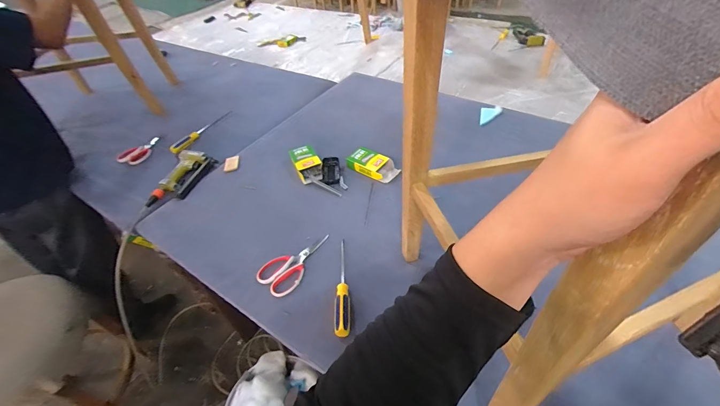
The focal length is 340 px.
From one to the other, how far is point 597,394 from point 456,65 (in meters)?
2.03

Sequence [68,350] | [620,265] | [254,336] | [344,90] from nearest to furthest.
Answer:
[620,265]
[68,350]
[344,90]
[254,336]

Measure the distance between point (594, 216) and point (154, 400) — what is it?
1.88 meters

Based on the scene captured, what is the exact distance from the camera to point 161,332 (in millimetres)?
1530

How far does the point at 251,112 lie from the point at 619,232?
1.48 m

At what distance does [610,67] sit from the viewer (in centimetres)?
16.5

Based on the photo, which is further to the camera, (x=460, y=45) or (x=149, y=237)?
(x=460, y=45)

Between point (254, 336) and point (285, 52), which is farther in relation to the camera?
point (285, 52)

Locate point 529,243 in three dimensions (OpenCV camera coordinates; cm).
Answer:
(9.6, 2.3, 19.2)

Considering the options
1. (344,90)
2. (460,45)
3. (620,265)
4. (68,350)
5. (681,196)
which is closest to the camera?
(681,196)

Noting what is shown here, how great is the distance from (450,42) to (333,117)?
151.8 cm

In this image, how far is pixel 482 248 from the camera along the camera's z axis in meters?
0.22

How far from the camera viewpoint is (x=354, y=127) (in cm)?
129.5

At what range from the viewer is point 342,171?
41.35 inches

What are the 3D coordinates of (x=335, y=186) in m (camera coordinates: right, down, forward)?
(-0.075, -0.051, 1.017)

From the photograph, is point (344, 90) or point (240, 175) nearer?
point (240, 175)

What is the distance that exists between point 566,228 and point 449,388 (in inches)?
6.62

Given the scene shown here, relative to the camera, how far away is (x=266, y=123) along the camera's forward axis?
148.1 centimetres

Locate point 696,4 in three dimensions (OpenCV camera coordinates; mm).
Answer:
(130, -77, 130)

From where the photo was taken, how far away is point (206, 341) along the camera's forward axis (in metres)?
1.62

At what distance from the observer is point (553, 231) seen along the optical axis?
18.1 centimetres

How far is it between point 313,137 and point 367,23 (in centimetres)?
137.9

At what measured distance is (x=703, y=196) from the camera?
157 millimetres
